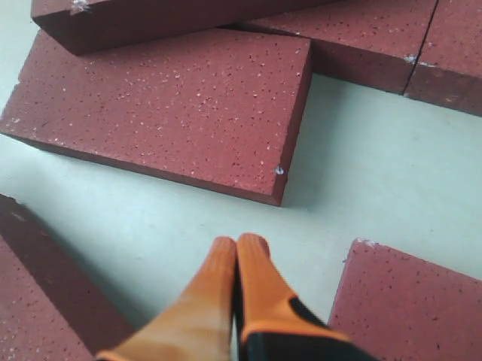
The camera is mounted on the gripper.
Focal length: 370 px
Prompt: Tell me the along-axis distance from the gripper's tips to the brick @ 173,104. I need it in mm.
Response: 177mm

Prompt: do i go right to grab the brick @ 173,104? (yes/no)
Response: No

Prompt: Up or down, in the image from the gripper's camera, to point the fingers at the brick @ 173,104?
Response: Up

